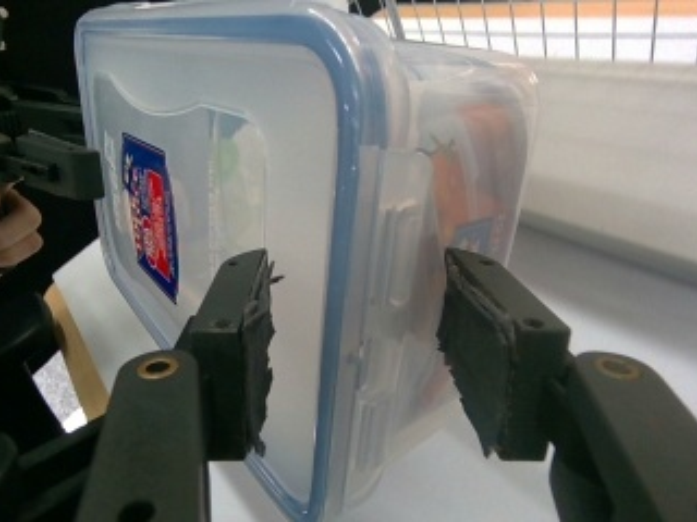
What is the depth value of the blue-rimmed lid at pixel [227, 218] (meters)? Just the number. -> 0.155
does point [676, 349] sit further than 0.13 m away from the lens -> Yes.
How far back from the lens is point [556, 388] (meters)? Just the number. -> 0.075
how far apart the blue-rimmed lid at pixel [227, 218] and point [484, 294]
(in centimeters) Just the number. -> 9.4
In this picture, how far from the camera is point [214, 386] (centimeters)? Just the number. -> 7.2
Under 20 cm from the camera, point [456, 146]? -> Yes.
